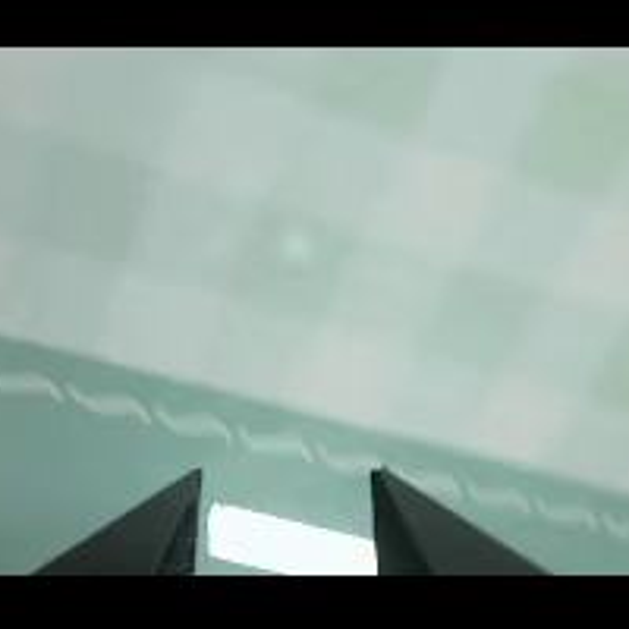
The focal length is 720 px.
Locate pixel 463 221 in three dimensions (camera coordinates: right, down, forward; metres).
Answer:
(0.057, -0.036, 0.282)

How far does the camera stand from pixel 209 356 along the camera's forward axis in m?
0.290

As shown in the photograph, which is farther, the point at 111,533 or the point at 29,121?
the point at 29,121

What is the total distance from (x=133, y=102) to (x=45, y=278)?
0.243 ft

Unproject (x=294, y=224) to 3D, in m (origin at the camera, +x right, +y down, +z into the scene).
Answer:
(-0.008, -0.034, 0.275)

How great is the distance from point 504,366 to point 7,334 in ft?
0.666

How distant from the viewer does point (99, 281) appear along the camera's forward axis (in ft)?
0.900

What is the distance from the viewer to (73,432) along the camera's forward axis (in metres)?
0.294

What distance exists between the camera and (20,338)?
0.279 m

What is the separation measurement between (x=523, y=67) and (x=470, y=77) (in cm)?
1.9

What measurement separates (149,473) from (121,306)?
7.6 centimetres

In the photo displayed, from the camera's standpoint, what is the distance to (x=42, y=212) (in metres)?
0.263

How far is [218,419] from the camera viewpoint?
300mm

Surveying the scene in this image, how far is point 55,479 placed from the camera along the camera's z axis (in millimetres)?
300

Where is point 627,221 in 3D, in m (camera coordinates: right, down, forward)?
(0.121, -0.036, 0.290)

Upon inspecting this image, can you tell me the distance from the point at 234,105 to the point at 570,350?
170 mm

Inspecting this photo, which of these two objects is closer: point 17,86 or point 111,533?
point 111,533

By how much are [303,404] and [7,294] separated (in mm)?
126

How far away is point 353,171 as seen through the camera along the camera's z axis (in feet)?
0.889

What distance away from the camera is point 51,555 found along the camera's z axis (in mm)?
312
